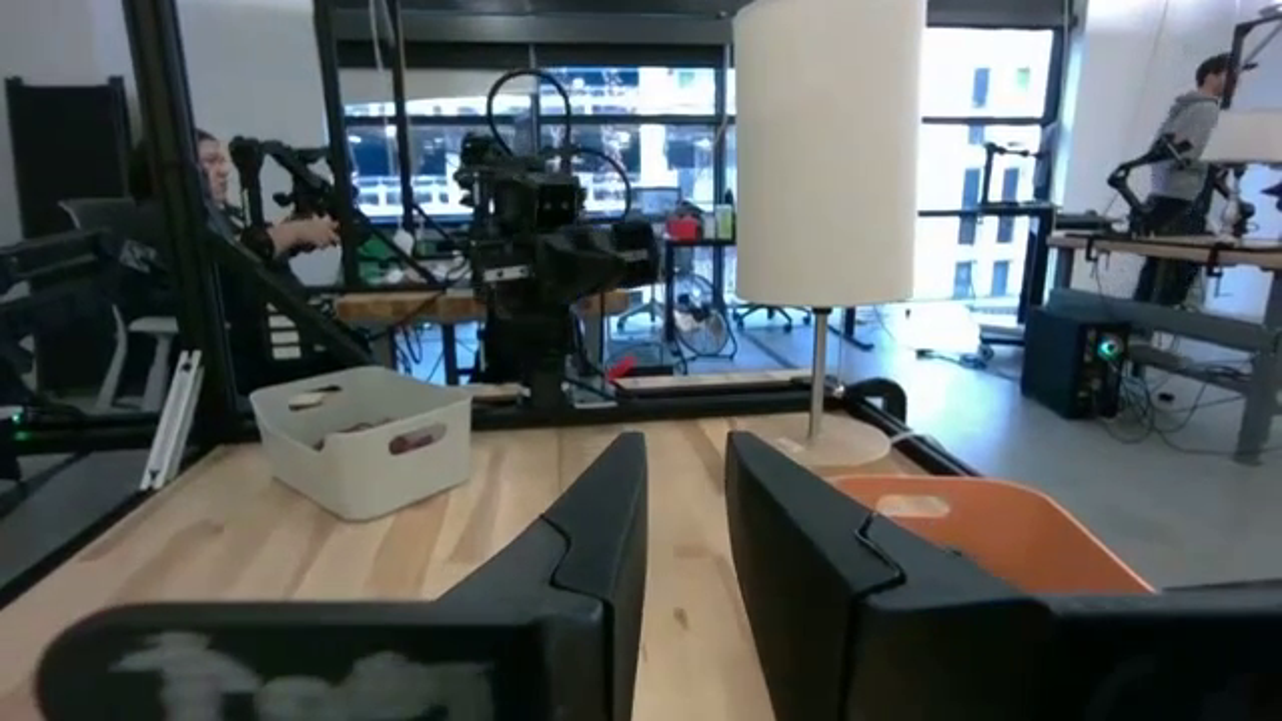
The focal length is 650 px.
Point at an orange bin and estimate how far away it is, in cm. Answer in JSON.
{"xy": [982, 517], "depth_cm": 41.7}
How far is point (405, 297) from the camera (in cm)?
175.0
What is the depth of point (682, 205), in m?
4.256
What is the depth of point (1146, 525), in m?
2.213
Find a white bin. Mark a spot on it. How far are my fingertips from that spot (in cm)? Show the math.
Where the fingertips would meet: pixel (701, 467), depth ≈ 10.9 cm
White bin: pixel (375, 469), depth ≈ 53.2 cm
Forward = object depth - fingertip depth = 53.2 - 10.9 = 42.3 cm
Right of the fingertips ≈ -22.5 cm
Down from the fingertips ≈ 7.4 cm
Straight-line distance = √(forward² + right² + down²) = √(42.3² + (-22.5)² + 7.4²) = 48.5 cm
